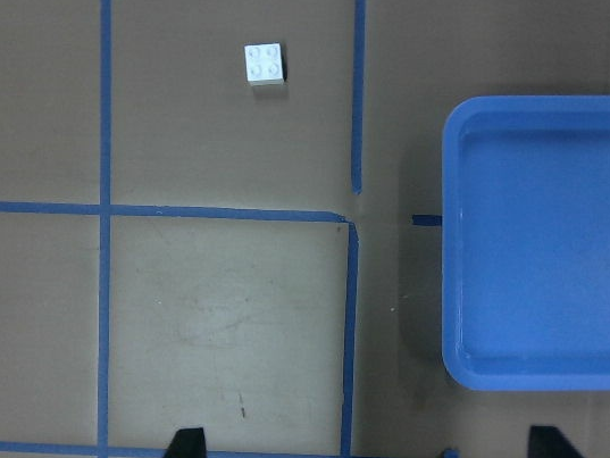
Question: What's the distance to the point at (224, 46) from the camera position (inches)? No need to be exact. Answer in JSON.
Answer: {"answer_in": 20}

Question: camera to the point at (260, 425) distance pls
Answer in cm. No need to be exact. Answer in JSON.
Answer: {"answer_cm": 52}

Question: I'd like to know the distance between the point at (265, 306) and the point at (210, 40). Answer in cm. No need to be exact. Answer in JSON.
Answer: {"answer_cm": 26}

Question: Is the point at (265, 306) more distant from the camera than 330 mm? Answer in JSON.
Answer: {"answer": true}

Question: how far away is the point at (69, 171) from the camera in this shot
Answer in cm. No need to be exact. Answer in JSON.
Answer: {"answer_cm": 52}

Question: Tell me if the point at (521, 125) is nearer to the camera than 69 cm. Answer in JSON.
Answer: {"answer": true}

